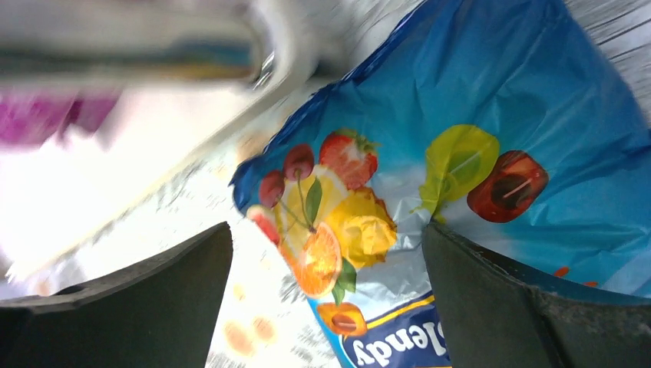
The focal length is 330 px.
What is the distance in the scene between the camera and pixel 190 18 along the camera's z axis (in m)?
0.10

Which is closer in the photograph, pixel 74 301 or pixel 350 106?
pixel 74 301

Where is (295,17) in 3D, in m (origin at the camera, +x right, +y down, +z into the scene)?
(-0.012, -0.061, 0.118)

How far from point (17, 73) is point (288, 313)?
0.728ft

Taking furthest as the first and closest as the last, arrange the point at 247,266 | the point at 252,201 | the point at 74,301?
the point at 247,266 > the point at 252,201 > the point at 74,301

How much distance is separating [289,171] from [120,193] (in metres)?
0.12

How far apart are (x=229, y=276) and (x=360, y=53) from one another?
0.20 metres

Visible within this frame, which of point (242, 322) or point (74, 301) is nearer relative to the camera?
point (74, 301)

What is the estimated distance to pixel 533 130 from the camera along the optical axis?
117 millimetres

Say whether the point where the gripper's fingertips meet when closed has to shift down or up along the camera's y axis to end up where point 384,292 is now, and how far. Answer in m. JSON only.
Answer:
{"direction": "down", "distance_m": 0.026}

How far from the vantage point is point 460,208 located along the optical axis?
0.427 ft

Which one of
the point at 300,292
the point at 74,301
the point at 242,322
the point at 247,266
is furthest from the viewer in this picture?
the point at 242,322

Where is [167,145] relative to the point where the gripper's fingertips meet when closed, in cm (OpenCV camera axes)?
(-8.0, -4.0, 1.7)

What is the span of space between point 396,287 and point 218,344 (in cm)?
24.7

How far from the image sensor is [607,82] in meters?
0.11

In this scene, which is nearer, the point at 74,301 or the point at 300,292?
the point at 74,301

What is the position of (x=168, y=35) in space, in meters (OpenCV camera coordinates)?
(-0.043, -0.041, 0.088)

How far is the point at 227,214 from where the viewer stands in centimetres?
25.7

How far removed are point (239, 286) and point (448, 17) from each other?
9.50 inches

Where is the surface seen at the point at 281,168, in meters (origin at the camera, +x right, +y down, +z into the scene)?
(-0.022, -0.009, 0.153)

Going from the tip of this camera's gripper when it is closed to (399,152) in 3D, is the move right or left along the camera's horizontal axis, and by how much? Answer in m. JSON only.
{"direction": "right", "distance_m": 0.029}

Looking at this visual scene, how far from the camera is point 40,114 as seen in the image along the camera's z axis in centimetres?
14.5

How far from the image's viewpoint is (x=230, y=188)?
24.6 cm

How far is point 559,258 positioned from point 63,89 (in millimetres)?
159

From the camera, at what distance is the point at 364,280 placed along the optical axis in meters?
0.14

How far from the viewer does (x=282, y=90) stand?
13.0 cm

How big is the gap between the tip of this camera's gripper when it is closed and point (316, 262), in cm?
1.7
